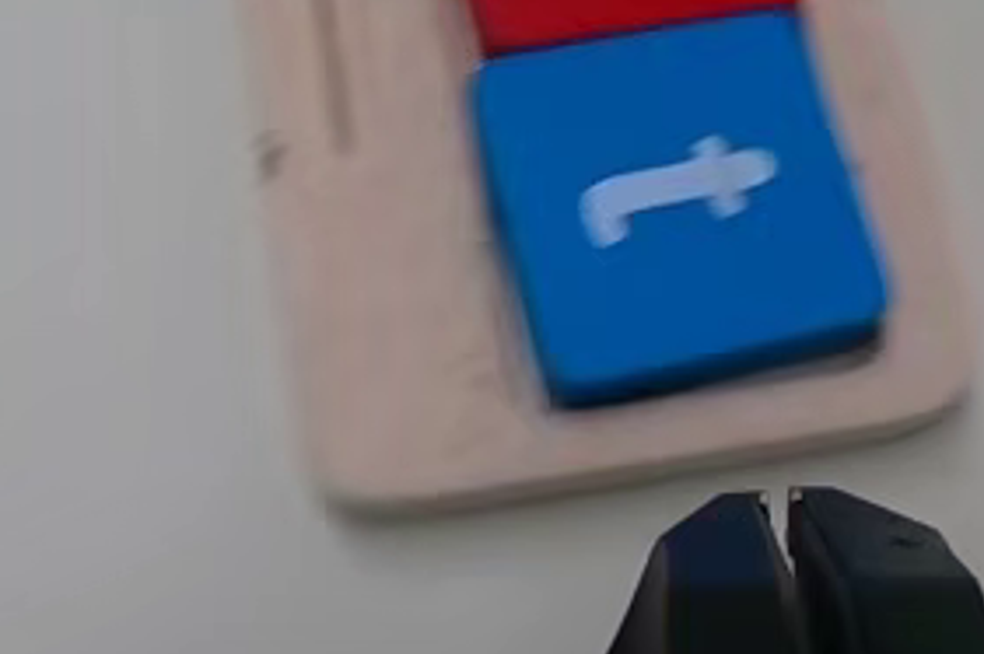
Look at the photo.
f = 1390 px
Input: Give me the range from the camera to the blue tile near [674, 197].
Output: 12.7cm.
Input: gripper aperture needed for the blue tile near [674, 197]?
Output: 3.3cm.
